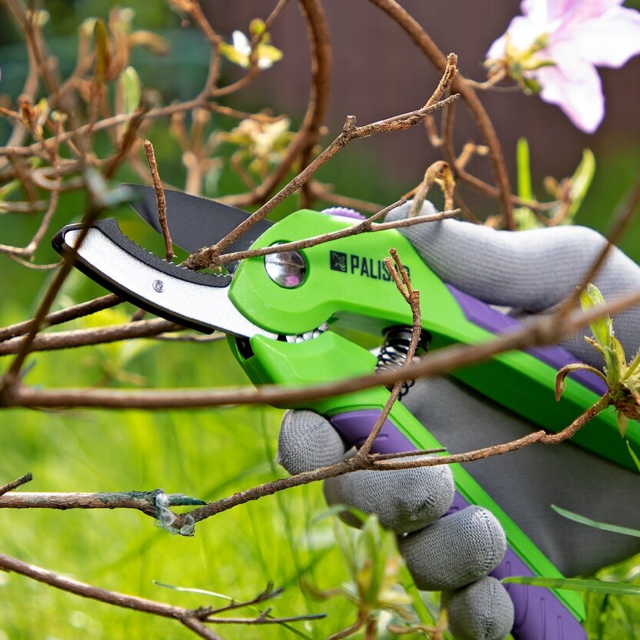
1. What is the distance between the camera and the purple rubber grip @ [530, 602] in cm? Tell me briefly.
55.1 centimetres or so.
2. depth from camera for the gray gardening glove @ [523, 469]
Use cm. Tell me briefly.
61.1 centimetres, roughly.
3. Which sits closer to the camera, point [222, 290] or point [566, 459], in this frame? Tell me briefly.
Point [222, 290] is in front.
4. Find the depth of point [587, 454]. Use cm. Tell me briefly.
The depth is 61.5 centimetres.
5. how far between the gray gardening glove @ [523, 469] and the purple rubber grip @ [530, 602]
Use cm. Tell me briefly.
Best guess: 7.0 centimetres.
